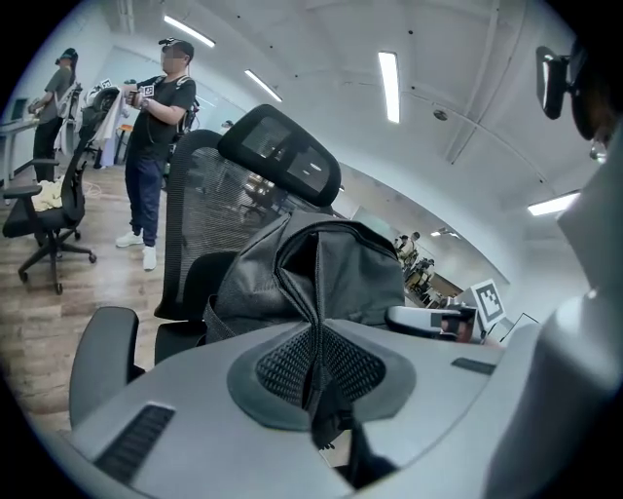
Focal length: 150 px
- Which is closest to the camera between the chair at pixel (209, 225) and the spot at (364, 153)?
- the chair at pixel (209, 225)
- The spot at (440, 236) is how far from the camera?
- 3.6 m
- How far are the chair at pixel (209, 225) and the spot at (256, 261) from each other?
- 0.3 m
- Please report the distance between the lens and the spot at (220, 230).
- 0.4 m
